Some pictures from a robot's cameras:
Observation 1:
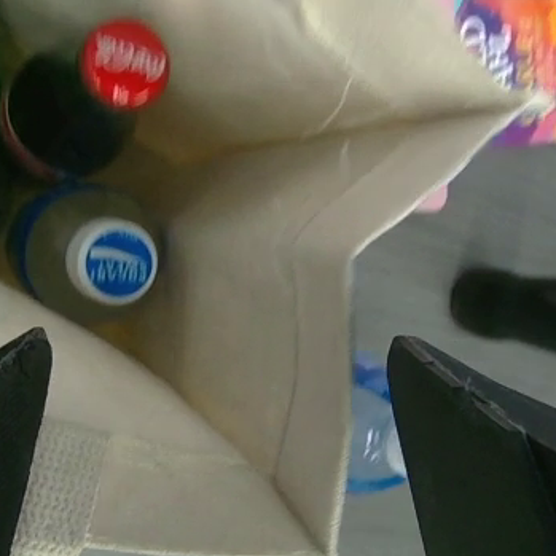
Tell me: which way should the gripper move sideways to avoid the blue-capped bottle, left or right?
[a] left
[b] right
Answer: [b]
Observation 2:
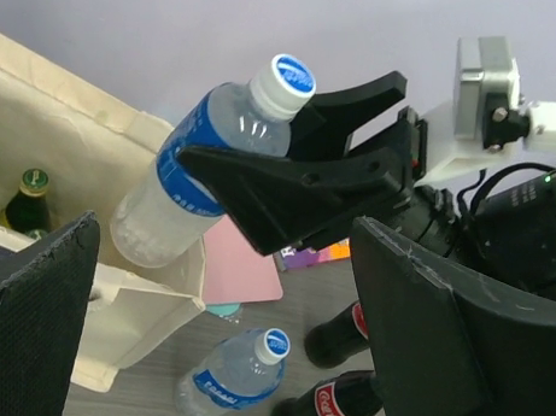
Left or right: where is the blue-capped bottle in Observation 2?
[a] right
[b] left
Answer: [b]
